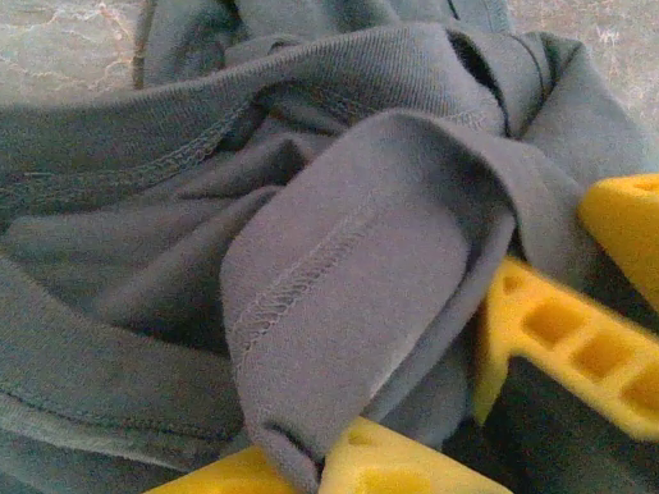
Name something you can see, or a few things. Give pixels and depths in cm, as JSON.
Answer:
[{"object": "t-shirt", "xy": [330, 269], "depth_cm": 9.4}]

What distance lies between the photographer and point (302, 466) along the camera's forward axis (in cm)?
7.1

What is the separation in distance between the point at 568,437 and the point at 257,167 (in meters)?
0.09

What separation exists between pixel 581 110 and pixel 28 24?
0.16 meters

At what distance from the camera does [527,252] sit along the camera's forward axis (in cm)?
12.2

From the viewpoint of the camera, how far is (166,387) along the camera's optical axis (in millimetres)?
101

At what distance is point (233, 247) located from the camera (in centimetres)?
9.7

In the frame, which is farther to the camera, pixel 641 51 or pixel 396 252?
pixel 641 51

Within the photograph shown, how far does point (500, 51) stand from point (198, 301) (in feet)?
0.40

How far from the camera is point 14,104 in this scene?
0.423 ft

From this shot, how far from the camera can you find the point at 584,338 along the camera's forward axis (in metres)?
0.10

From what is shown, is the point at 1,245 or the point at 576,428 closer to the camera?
the point at 576,428

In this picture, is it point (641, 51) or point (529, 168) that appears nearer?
point (529, 168)

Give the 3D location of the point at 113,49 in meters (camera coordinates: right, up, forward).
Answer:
(-0.062, 0.057, 0.143)

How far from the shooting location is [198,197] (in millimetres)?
125

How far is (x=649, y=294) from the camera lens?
13.7 cm

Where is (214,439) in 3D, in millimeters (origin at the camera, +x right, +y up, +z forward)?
(-23, -39, 100)

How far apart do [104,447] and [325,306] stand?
54mm
